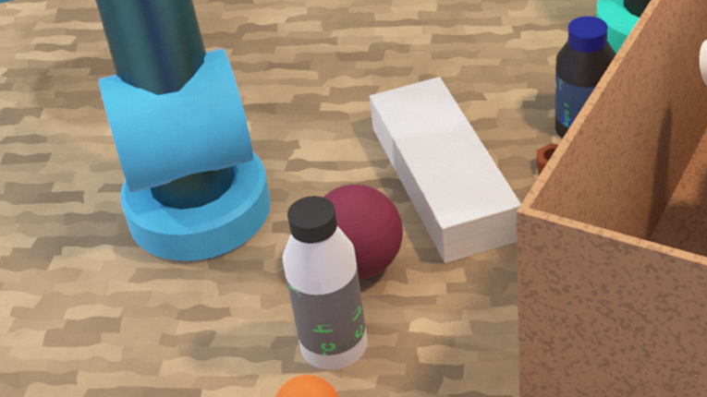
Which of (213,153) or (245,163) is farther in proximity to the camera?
(245,163)

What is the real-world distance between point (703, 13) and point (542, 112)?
0.195m

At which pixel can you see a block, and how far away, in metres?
(444,169), 0.901 metres

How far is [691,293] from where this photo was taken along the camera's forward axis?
56.6 centimetres

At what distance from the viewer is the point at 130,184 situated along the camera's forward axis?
86.0 centimetres

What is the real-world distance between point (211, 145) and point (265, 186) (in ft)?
0.264

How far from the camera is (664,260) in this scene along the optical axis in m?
0.561

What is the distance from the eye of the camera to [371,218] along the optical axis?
2.730 ft

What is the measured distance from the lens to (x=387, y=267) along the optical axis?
0.881 m

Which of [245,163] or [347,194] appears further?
[245,163]

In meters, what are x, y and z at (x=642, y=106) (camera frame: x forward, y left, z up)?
(0.745, -0.180, 0.057)

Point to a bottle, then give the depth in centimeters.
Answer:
[323, 286], 76.0 centimeters

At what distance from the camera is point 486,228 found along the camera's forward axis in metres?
0.867

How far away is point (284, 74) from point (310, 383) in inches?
15.63

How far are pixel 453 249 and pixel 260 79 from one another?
0.960 ft

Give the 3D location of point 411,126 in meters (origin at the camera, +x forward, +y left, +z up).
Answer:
(0.943, -0.046, 0.056)

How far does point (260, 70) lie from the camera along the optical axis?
1084 millimetres

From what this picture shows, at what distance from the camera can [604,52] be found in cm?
91.5
